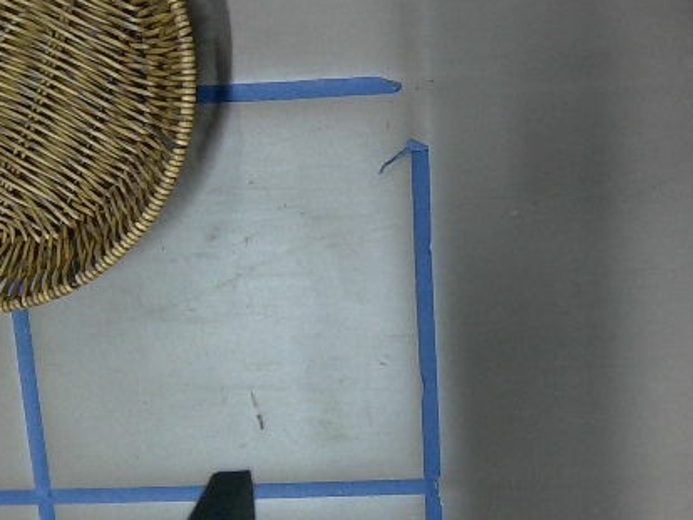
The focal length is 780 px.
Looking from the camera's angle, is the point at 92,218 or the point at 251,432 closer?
the point at 92,218

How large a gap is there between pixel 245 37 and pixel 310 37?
0.115ft

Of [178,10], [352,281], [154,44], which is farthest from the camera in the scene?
[352,281]

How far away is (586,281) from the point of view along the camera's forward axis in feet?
1.409

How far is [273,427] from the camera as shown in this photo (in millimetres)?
469

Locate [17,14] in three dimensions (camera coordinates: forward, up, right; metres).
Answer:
(0.429, 0.131, -0.174)

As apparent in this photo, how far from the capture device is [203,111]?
434 millimetres

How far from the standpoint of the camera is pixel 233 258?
45.1 cm

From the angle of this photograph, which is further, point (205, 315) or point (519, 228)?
point (205, 315)

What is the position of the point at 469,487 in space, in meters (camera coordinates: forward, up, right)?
(0.462, -0.135, 0.073)

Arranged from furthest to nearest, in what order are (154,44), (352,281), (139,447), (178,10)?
(139,447) → (352,281) → (154,44) → (178,10)

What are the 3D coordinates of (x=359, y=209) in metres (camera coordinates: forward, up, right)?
(0.437, 0.028, 0.007)

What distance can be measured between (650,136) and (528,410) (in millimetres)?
170

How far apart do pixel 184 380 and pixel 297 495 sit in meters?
0.096

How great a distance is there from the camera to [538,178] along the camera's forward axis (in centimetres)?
42.1

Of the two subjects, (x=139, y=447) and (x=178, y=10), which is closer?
(x=178, y=10)

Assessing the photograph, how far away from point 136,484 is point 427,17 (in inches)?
12.68

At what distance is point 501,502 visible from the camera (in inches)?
18.20

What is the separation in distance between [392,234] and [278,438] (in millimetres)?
140

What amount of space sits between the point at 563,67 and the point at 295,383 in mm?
234

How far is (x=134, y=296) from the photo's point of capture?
1.518ft

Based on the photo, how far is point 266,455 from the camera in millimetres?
474

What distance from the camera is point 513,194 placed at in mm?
424
